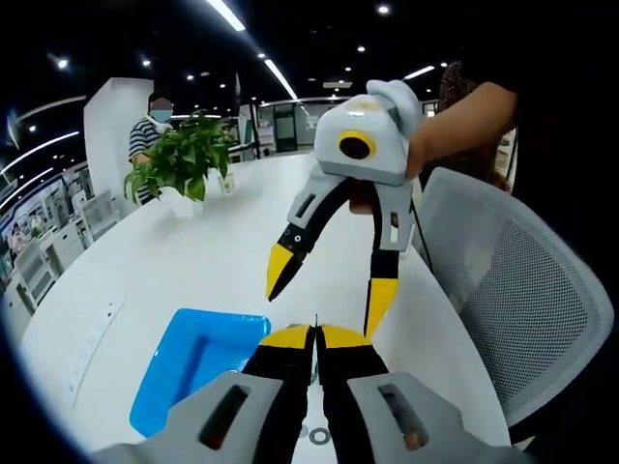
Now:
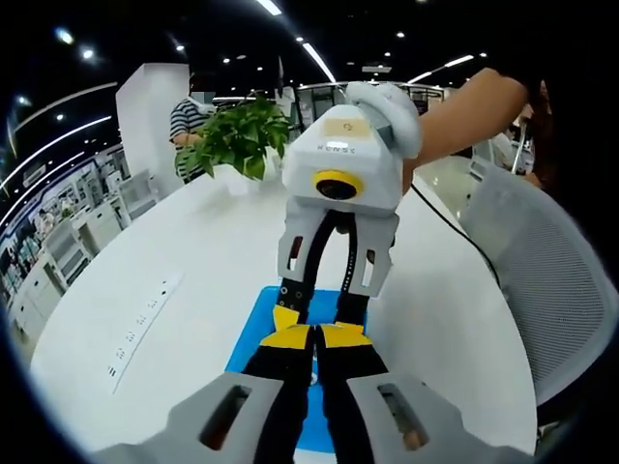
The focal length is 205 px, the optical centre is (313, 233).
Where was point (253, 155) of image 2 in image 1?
[193, 176]
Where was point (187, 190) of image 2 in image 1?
[140, 212]
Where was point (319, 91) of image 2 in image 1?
[281, 108]
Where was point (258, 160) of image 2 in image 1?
[198, 182]
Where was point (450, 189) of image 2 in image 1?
hidden
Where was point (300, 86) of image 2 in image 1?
[262, 103]
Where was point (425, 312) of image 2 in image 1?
hidden
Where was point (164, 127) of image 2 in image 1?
[125, 146]
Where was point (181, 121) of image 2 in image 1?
[140, 141]
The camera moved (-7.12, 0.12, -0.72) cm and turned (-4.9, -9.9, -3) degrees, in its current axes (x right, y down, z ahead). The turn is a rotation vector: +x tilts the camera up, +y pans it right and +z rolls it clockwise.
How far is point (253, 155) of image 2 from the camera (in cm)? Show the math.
Match in image 1: (193, 176)
Lens distortion: too large to triangulate
Estimated depth ≈ 55.6 cm
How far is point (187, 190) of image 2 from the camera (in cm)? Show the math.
Match in image 1: (140, 212)
Lens distortion: too large to triangulate
Estimated depth ≈ 88.6 cm
